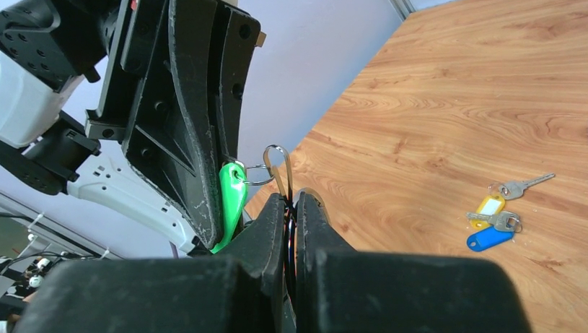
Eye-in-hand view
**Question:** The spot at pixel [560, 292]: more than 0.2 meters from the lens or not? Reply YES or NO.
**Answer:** YES

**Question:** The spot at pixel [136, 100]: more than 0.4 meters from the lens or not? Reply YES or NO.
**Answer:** NO

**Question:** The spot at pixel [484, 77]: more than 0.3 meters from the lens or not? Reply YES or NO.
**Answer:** YES

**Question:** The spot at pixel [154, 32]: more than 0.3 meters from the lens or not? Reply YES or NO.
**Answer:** NO

